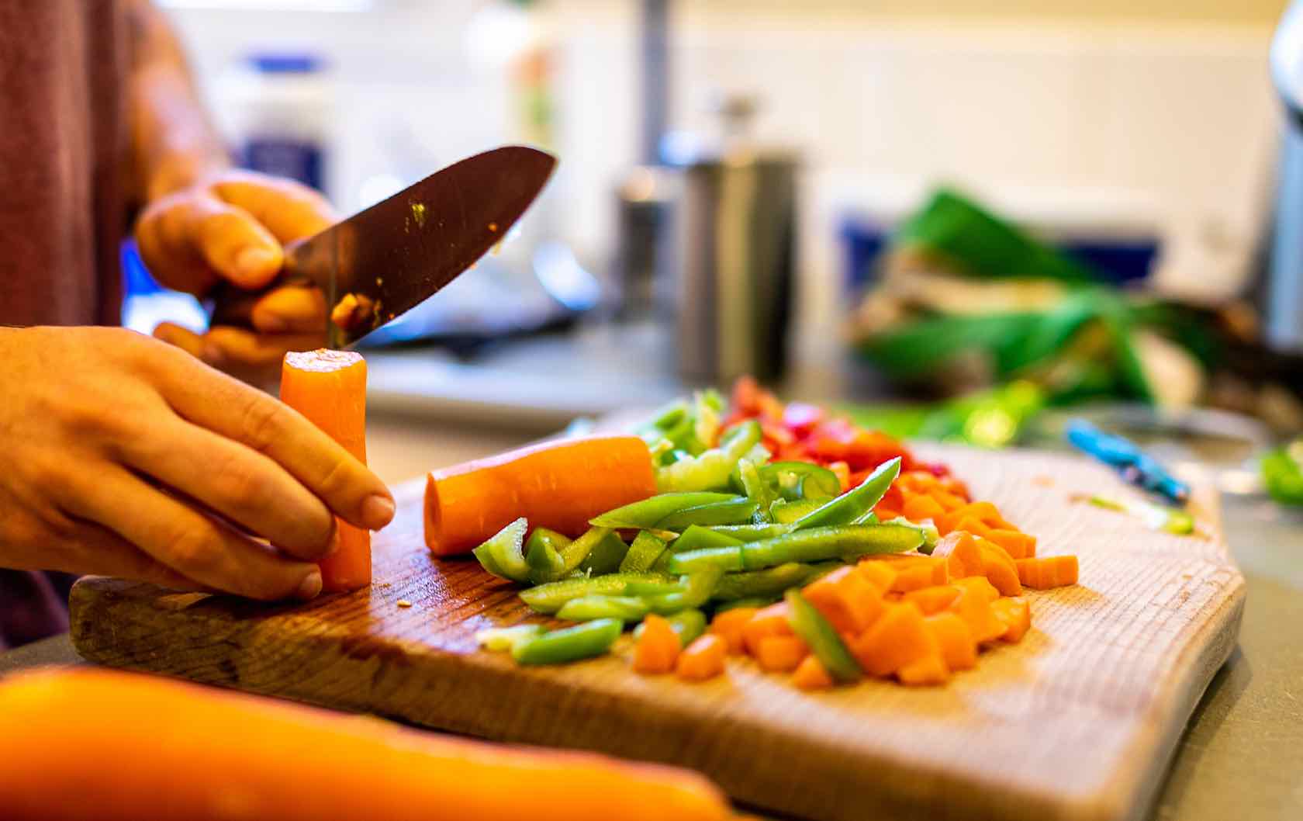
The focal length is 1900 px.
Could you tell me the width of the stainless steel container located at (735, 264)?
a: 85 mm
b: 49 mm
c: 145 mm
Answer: a
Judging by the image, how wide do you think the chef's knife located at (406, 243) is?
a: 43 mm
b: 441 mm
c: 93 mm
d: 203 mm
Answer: a
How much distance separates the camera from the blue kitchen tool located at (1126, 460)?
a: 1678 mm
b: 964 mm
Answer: b
